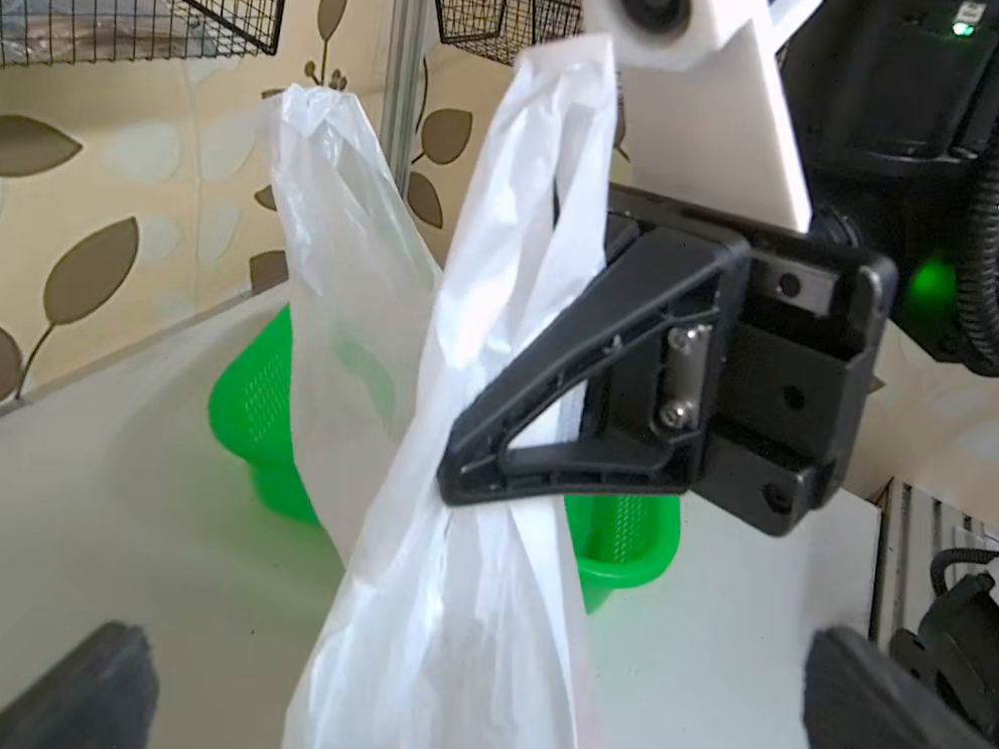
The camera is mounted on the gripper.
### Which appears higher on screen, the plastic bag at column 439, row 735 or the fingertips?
the fingertips

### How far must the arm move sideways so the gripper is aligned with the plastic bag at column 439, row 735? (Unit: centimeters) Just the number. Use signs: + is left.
+0.9

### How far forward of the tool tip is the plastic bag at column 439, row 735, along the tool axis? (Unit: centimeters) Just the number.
2.9

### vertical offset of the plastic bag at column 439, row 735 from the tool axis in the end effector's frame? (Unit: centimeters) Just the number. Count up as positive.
-6.5

